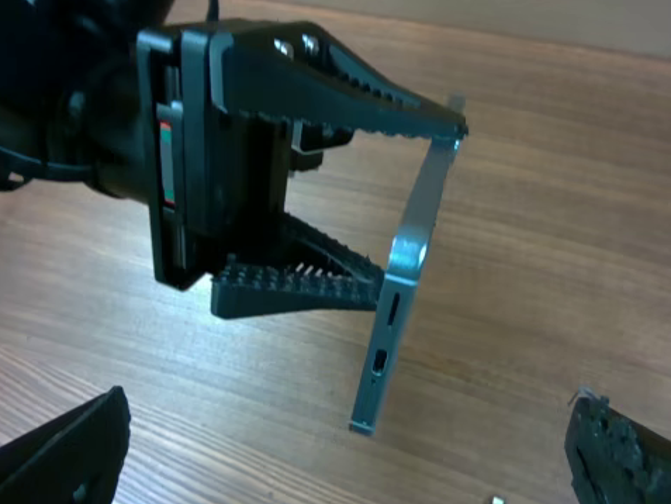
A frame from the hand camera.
* **camera-to-spot at (563, 249) distance:** 43.4 centimetres
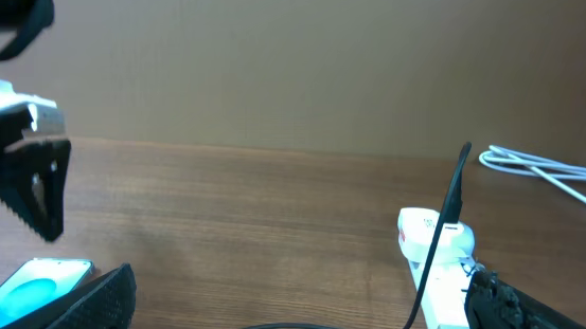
* **camera-to-spot at (109, 41) distance:** 58.0 centimetres
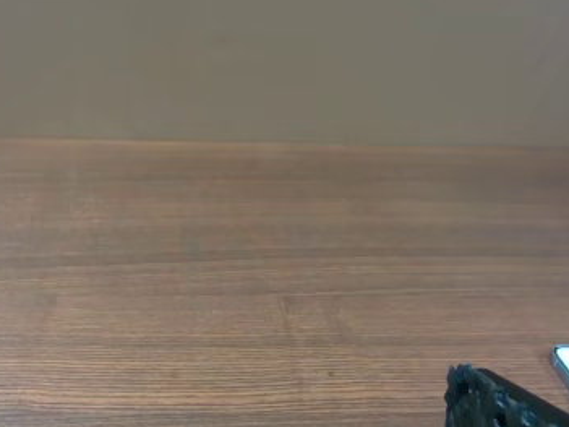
* **camera-to-spot at (201, 200) distance:** 50.1 centimetres
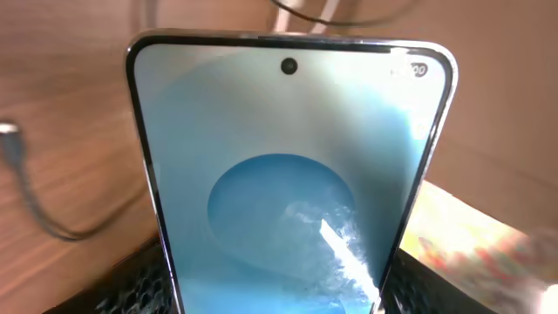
* **camera-to-spot at (277, 146) distance:** 6.8 centimetres
